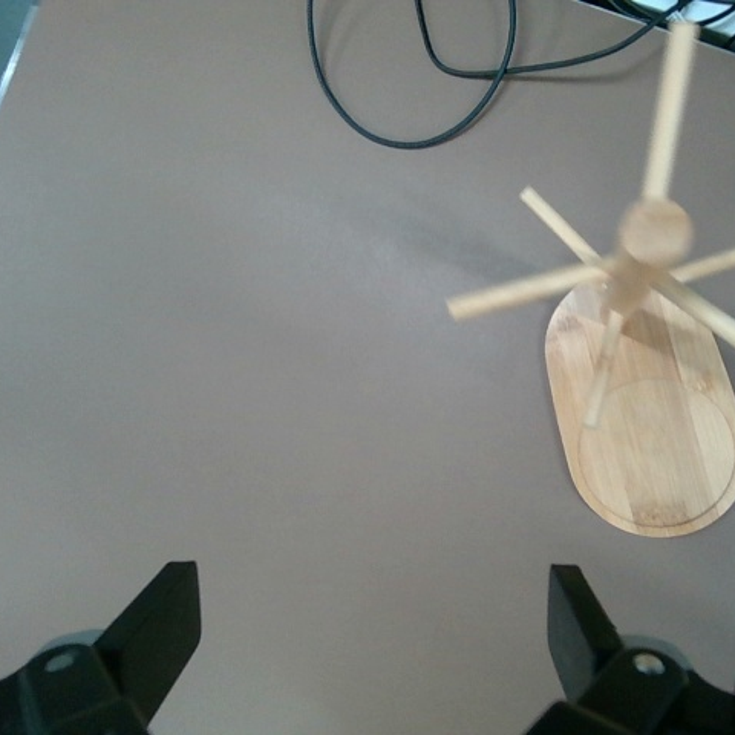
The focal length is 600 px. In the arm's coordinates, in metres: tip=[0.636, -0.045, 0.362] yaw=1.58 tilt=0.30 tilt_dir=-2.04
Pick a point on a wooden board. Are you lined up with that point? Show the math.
Wooden board: pixel (662, 466)
Going straight down, the gripper lands at: (511, 463)
Offset right in the image ≈ 0.122 m
Offset up in the image ≈ 0.000 m
Image right, in the arm's axes = (cos(yaw), sin(yaw)) = (cos(1.58), sin(1.58)) = (-0.009, 1.000)
Image up, in the arm's axes = (-sin(yaw), cos(yaw)) = (-1.000, -0.009)
Move = offset right × image right + offset up × image up = 0.122 × (-0.009, 1.000) + 0.000 × (-1.000, -0.009) = (-0.001, 0.122) m
Target = tip + move = (0.636, -0.045) + (-0.001, 0.122) = (0.635, 0.077) m
Distance to move = √((-0.001)² + 0.122²) = 0.122 m
Lined up (within 0.02 m)? 0.122 ≥ 0.02, so no
